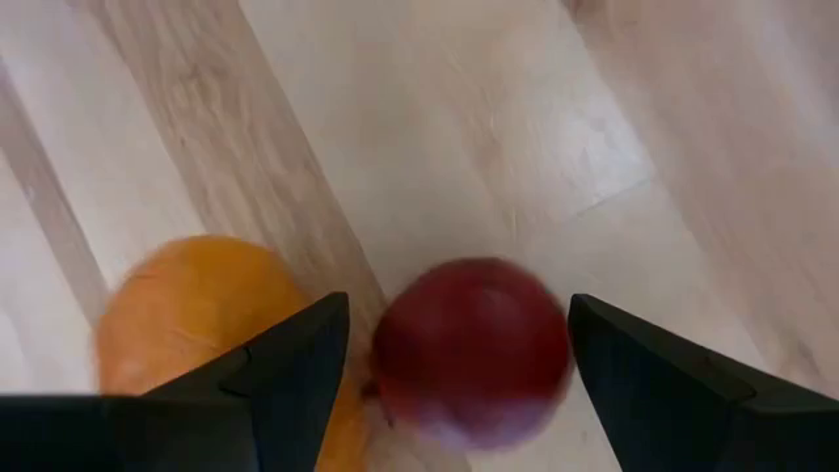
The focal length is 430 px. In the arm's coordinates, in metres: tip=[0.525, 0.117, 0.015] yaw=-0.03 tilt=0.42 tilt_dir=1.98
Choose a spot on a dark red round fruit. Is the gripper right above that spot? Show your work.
Dark red round fruit: pixel (473, 353)
Spot straight below the gripper: (461, 311)
Gap right in the picture: about 0.004 m
Gap up in the picture: about -0.008 m
Picture right, in the arm's axes = (cos(yaw), sin(yaw)) = (cos(-0.03), sin(-0.03)) = (1.000, -0.030)
Picture up, in the arm's axes = (-sin(yaw), cos(yaw)) = (0.030, 1.000)
Move = gap right * picture right + gap up * picture up = 0.004 * (1.000, -0.030) + (-0.008) * (0.030, 1.000) = (0.004, -0.008) m
Goal = tip + move = (0.525, 0.117) + (0.004, -0.008) = (0.529, 0.109) m
Distance to move = sqrt(0.004^2 + (-0.008)^2) = 0.009 m
Lined up (within 0.02 m)? 0.009 < 0.02, so yes
